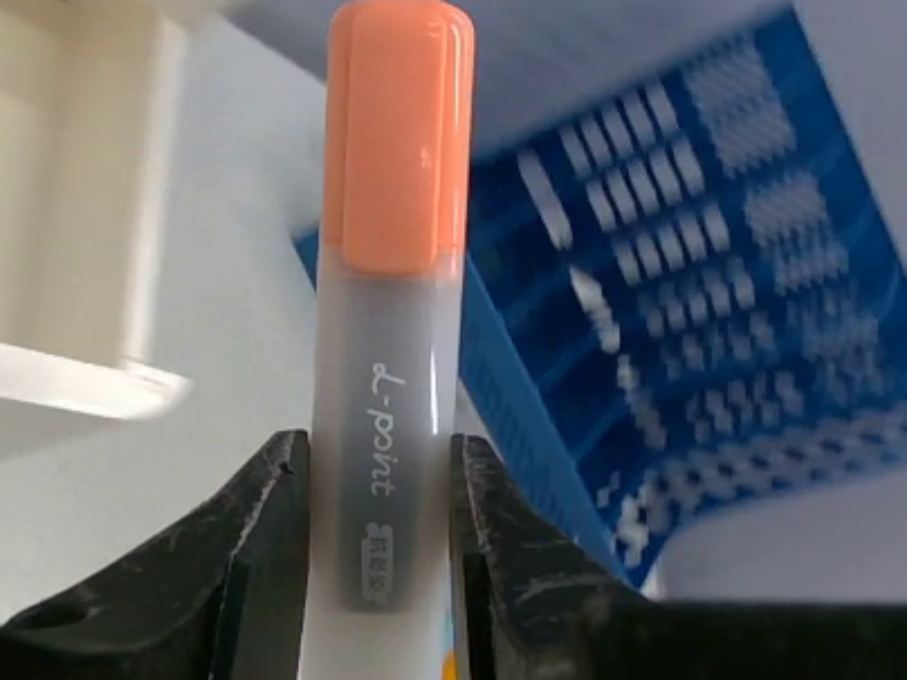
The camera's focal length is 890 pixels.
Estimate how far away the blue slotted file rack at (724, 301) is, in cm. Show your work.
Actual size ≈ 34.9 cm
Edges: (581, 105), (775, 497)
Size in the image = √((775 - 581)² + (497 - 105)²) = 437 px
Distance = focal length · actual size / size in the image = 890 · 34.9 / 437 = 71.1 cm
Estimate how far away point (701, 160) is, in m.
0.642
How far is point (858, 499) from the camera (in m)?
0.833
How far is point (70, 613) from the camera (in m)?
0.074
